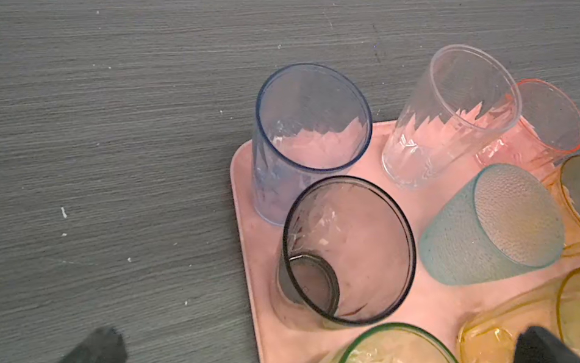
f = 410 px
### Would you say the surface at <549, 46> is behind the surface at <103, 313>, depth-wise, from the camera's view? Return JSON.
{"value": true}

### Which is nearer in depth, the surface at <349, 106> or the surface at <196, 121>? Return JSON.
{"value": "surface at <349, 106>"}

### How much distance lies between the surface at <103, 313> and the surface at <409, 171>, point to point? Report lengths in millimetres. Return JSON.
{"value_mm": 288}

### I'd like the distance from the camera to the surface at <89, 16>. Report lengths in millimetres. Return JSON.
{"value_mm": 443}

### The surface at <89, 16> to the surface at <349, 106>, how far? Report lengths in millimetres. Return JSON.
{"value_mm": 320}

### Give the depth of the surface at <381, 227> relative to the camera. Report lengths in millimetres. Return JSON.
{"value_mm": 284}

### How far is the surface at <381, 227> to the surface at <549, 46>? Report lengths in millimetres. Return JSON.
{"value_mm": 505}

